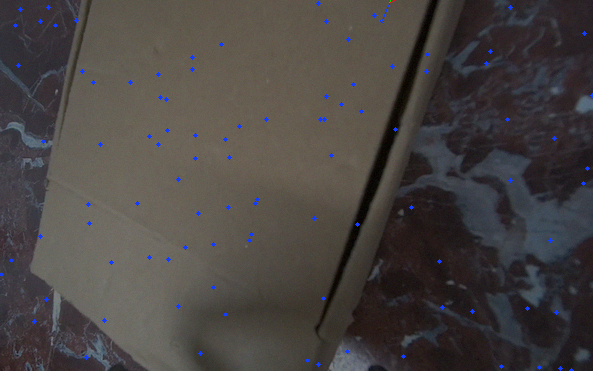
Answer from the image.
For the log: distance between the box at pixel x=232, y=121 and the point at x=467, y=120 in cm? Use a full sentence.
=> Measured point to point, the box at pixel x=232, y=121 and the point at x=467, y=120 are 8.9 cm apart.
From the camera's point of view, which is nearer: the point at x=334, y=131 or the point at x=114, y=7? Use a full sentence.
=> Of the point at x=334, y=131 and the point at x=114, y=7, the shallower in depth is the point at x=334, y=131.
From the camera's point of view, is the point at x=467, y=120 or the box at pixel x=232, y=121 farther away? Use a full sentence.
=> Of the box at pixel x=232, y=121 and the point at x=467, y=120, the more remote from the camera is the point at x=467, y=120.
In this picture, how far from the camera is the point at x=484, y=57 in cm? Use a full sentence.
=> The camera sees the point at x=484, y=57 at a depth of 12.9 cm.
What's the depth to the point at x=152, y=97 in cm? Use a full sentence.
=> The depth of the point at x=152, y=97 is 11.6 cm.
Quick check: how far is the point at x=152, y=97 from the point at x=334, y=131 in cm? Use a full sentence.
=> A string stretched from the point at x=152, y=97 to the point at x=334, y=131 would measure 7.5 cm.
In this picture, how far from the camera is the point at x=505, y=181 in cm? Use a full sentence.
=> Looking through the camera, the point at x=505, y=181 is about 12.4 cm away.
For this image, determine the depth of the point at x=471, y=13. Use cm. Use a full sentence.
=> Along the camera's viewing axis, the point at x=471, y=13 is 13.2 cm out.
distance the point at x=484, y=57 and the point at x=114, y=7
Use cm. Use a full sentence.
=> The Euclidean distance from the point at x=484, y=57 to the point at x=114, y=7 measures 15.2 cm.
